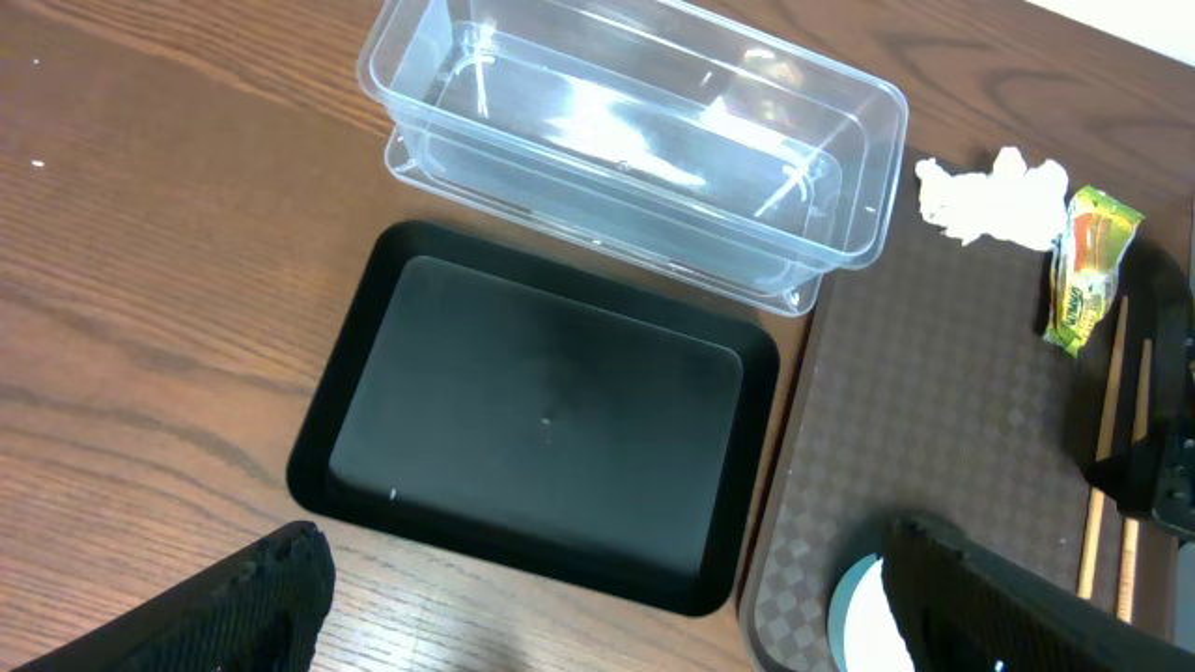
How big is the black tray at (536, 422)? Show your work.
Real span ≈ 28.2 cm
Edges: (332, 357), (754, 474)
Span in pixels = √((754 - 332)² + (474 - 357)²) = 438 px
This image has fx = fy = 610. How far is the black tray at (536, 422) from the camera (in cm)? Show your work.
Distance from the camera = focal length × real span / span in pixels = 610 × 28.2 / 438 = 39.3 cm
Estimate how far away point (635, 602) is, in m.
0.378
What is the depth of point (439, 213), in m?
0.427
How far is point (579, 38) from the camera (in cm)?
42.8
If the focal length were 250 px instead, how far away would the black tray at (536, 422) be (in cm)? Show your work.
Distance from the camera = focal length × real span / span in pixels = 250 × 28.2 / 438 = 16.1 cm
